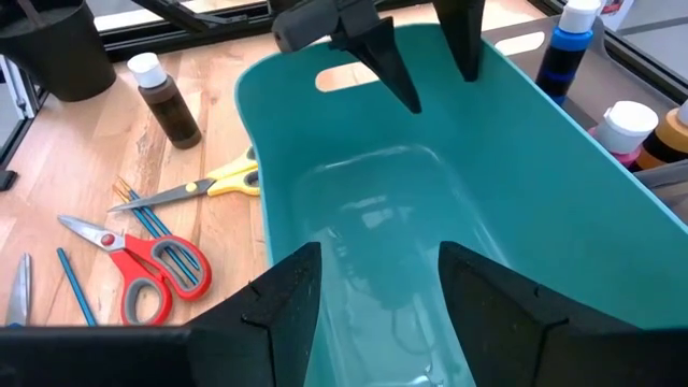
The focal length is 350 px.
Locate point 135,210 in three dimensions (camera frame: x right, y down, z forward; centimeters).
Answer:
(-20.4, 1.5, 33.5)

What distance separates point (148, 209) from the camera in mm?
336

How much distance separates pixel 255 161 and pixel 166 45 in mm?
317

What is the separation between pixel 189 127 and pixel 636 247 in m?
0.39

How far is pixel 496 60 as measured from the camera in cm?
23.8

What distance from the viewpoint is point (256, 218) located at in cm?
32.1

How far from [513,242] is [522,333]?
0.702ft

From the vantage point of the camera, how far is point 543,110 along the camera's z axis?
0.658 feet

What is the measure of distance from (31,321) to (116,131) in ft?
0.77

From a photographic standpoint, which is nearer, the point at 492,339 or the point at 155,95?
the point at 492,339

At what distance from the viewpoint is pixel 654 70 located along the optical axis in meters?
0.37

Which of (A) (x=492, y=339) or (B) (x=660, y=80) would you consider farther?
(B) (x=660, y=80)

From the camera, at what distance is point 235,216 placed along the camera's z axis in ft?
1.06

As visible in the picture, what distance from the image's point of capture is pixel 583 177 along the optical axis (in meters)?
0.18

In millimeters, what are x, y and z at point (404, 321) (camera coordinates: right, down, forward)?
(42, 91, 247)

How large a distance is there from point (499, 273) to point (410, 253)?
0.20 meters

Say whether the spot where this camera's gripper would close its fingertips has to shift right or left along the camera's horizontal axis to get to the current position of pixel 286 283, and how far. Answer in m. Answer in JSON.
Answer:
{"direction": "left", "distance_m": 0.023}

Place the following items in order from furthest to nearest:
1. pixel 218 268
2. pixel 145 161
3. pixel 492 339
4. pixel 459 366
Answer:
pixel 145 161 → pixel 218 268 → pixel 459 366 → pixel 492 339

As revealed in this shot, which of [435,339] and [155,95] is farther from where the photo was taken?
[155,95]

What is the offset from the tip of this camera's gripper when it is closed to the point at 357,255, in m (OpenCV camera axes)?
(-0.001, 0.031, 0.175)

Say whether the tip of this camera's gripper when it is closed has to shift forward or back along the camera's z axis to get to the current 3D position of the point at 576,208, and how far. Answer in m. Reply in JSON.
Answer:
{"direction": "forward", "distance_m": 0.083}

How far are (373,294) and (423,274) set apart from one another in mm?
41

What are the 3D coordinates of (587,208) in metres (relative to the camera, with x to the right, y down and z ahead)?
(0.130, 0.007, 0.185)

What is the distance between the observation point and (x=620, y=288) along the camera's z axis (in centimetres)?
17.2

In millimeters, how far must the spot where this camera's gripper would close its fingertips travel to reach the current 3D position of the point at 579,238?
148

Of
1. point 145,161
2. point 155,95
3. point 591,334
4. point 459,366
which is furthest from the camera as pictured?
point 145,161

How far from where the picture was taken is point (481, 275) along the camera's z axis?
79mm
